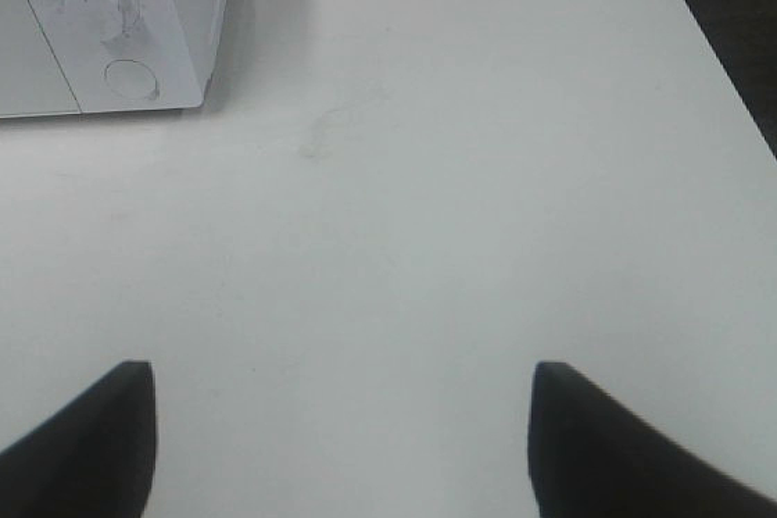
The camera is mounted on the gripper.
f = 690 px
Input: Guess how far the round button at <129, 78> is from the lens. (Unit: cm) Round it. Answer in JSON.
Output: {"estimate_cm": 50}
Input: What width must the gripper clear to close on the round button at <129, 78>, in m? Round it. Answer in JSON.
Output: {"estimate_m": 0.04}
